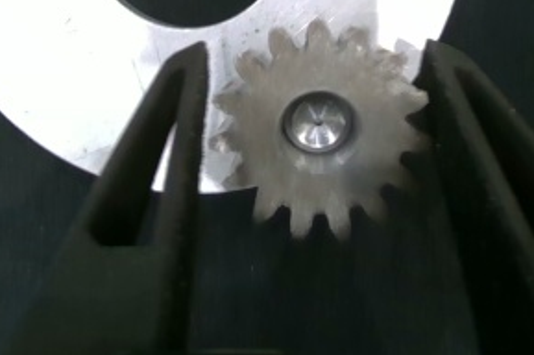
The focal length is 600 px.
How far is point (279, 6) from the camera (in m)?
0.15
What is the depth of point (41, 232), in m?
0.17
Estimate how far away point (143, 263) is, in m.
0.07
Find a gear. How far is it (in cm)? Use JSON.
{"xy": [320, 100], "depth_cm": 11.5}
